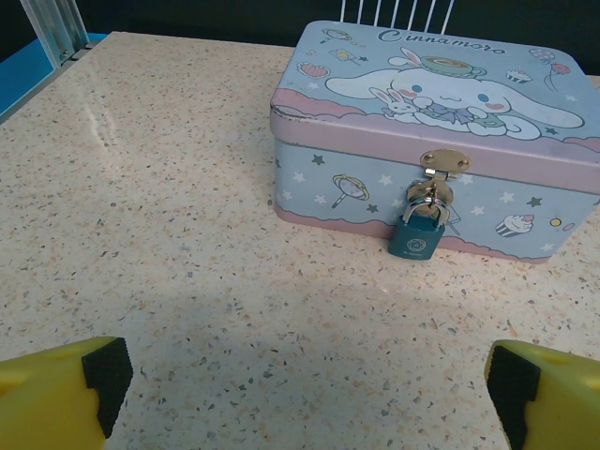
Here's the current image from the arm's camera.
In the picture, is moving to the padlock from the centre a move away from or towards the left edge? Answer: away from
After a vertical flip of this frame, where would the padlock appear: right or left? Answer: right
